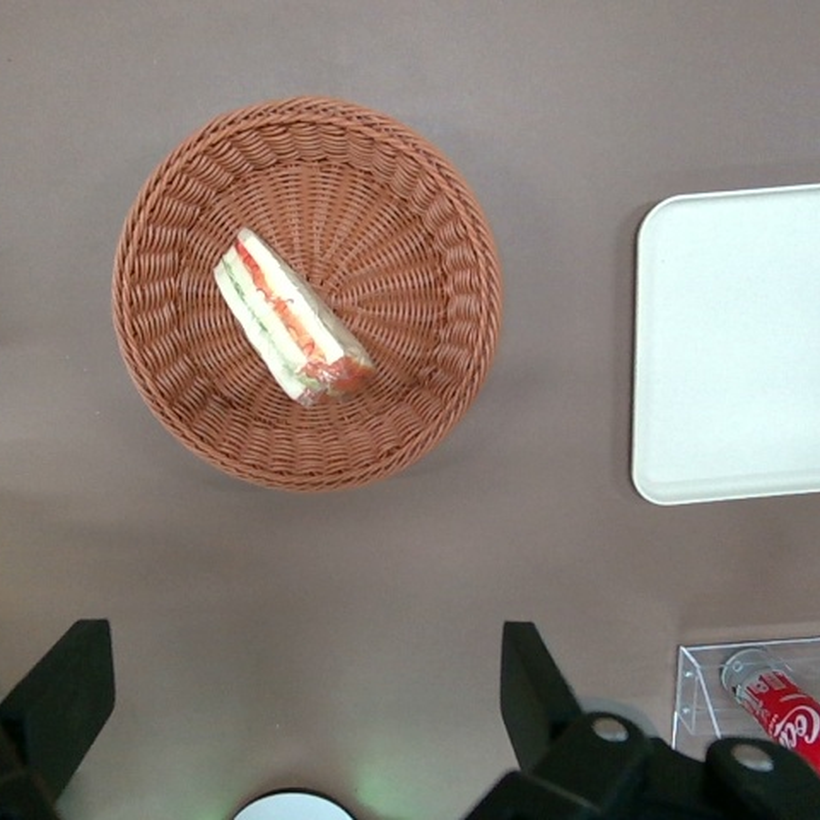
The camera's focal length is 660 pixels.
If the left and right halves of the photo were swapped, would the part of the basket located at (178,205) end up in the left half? no
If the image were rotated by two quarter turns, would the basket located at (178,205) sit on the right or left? right
